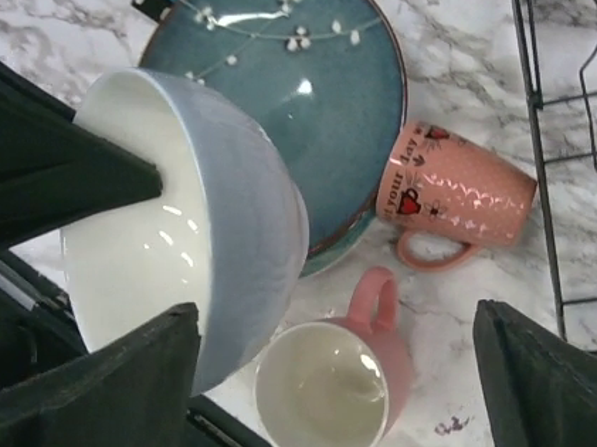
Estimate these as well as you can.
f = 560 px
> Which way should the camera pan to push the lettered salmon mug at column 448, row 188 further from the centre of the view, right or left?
left
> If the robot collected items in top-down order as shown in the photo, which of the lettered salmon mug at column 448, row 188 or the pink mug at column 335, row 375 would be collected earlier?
the lettered salmon mug
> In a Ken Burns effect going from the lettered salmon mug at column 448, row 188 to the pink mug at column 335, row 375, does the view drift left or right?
left
